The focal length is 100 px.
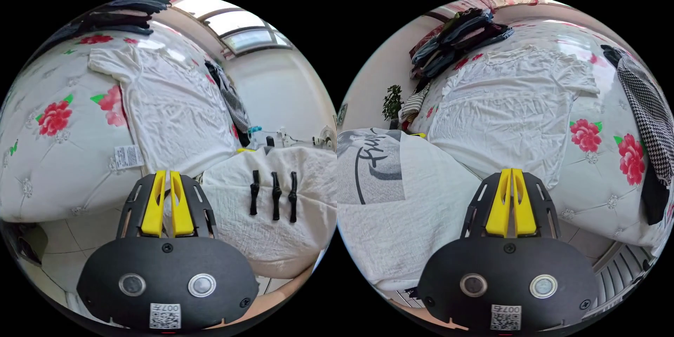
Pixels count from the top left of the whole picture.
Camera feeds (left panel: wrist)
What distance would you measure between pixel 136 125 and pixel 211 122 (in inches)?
12.48

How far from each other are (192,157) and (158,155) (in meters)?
0.11

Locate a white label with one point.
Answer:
(128,157)

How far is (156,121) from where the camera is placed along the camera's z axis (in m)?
0.21

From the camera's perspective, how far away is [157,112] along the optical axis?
215 mm

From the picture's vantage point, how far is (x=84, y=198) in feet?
0.41

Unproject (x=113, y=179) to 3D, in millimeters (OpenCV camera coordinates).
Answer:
(-95, 14, 153)

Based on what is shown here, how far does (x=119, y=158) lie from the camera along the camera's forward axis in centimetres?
16.0

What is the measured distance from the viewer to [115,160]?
0.511 feet

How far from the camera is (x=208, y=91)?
15.92 inches

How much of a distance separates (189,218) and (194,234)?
0.041 feet

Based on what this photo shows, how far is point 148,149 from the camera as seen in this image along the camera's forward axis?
19.6 cm

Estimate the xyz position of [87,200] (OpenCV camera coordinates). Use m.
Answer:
(-0.137, 0.048, 0.127)

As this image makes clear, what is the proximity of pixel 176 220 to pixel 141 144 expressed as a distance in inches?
6.34

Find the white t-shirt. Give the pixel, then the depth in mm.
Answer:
(175,105), 254 mm

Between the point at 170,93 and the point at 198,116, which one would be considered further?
the point at 198,116

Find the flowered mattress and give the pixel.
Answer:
[52,157]

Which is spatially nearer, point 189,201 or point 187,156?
point 189,201

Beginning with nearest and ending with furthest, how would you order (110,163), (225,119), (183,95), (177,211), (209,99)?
(177,211)
(110,163)
(183,95)
(209,99)
(225,119)

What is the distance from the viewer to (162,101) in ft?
0.75

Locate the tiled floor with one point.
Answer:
[70,242]
